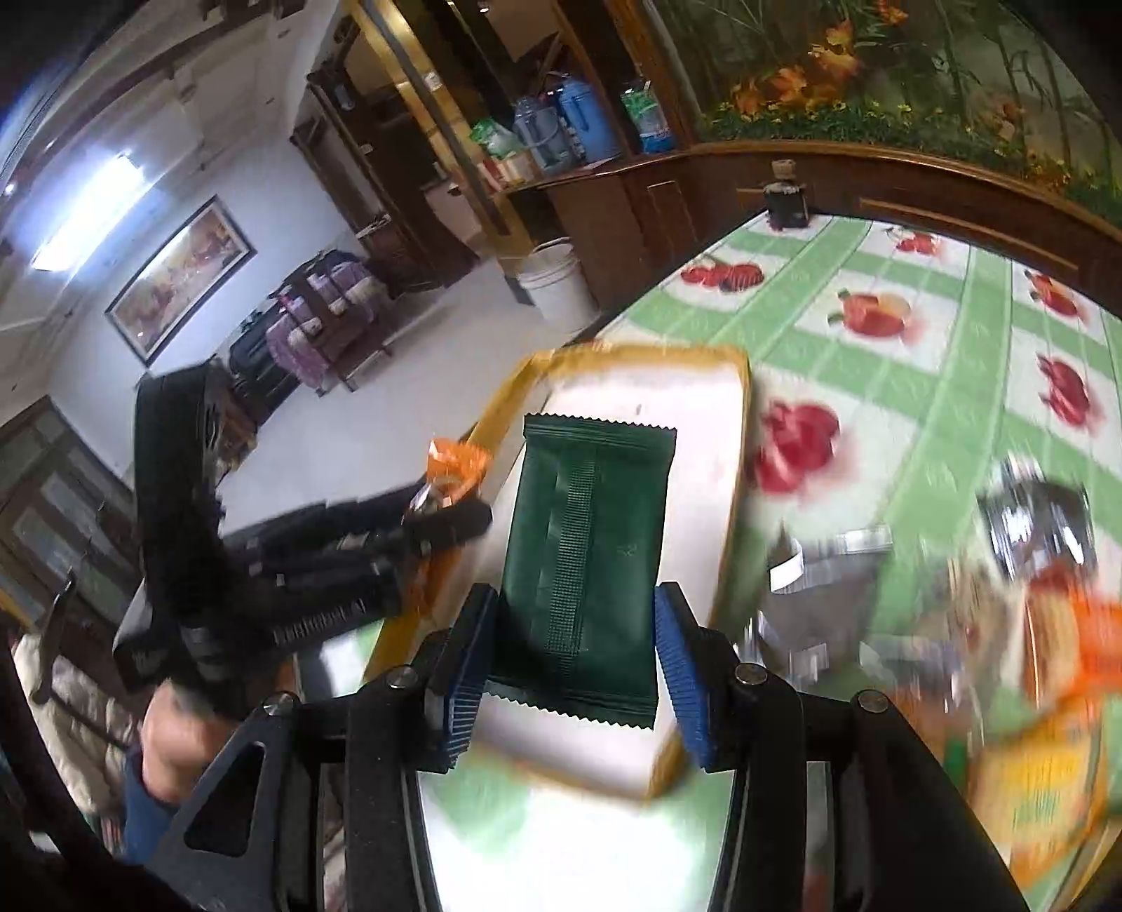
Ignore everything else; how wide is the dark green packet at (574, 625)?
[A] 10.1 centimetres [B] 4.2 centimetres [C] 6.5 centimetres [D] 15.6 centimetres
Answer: B
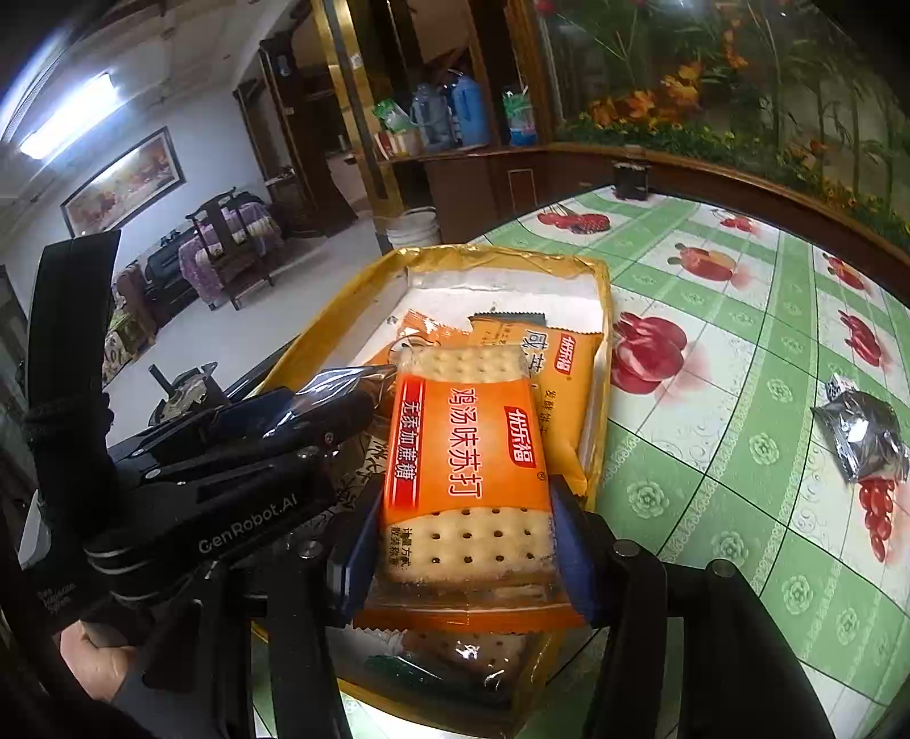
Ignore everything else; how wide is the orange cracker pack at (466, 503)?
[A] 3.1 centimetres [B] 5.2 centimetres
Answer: B
